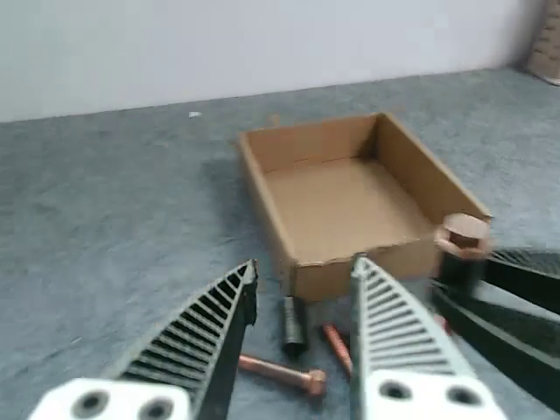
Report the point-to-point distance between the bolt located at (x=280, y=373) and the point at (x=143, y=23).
36.9 centimetres
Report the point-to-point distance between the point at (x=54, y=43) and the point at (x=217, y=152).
19.6 centimetres
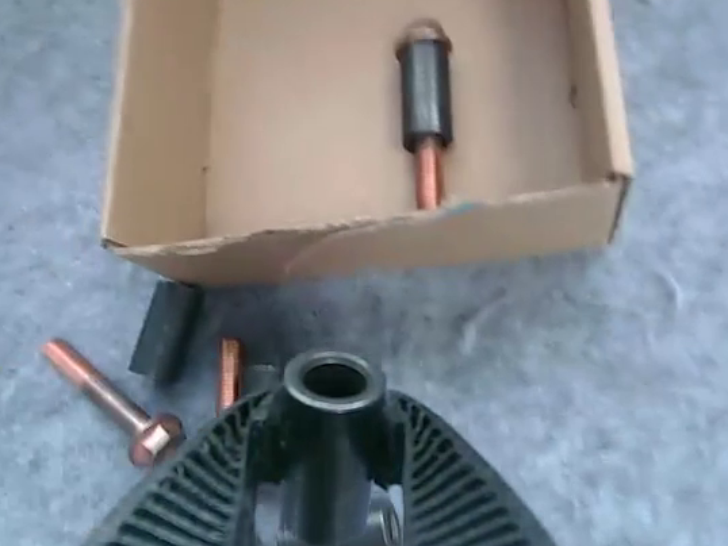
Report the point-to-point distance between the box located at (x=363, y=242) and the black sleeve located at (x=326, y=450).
9.1 centimetres
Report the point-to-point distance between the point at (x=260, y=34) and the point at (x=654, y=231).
17.2 centimetres
